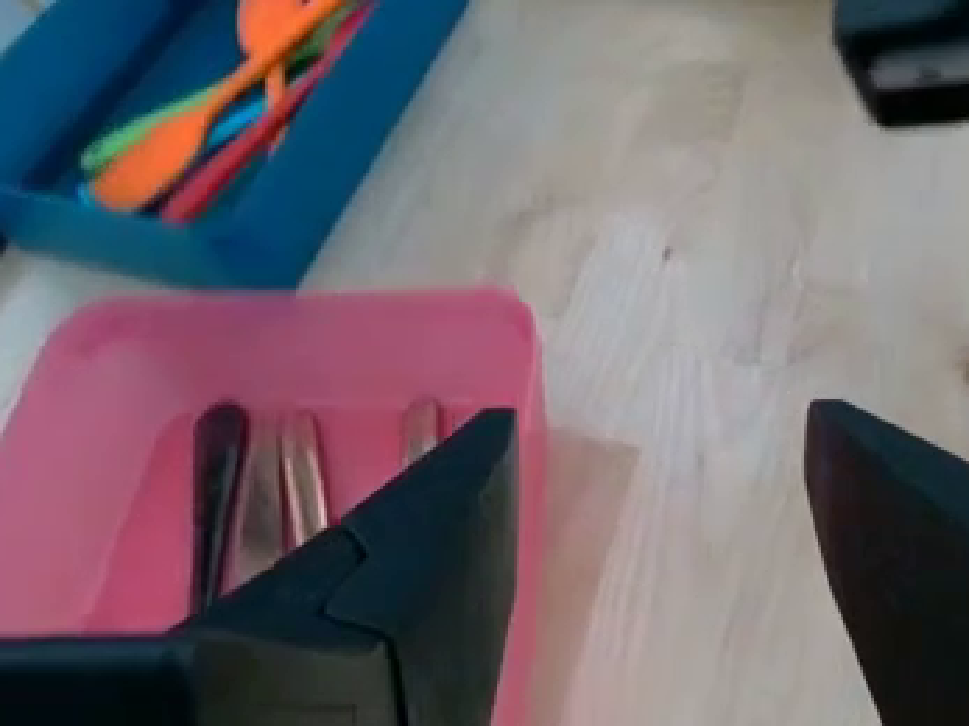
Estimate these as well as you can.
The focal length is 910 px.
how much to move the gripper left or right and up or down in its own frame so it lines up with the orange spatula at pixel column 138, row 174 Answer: Left: 23.6 cm; down: 5.3 cm
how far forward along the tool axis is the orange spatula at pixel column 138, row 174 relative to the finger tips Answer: 35.9 cm
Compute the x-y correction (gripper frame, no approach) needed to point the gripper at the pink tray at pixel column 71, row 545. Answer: Left: 19.9 cm; down: 15.4 cm
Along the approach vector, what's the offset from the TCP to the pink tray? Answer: 18.5 cm
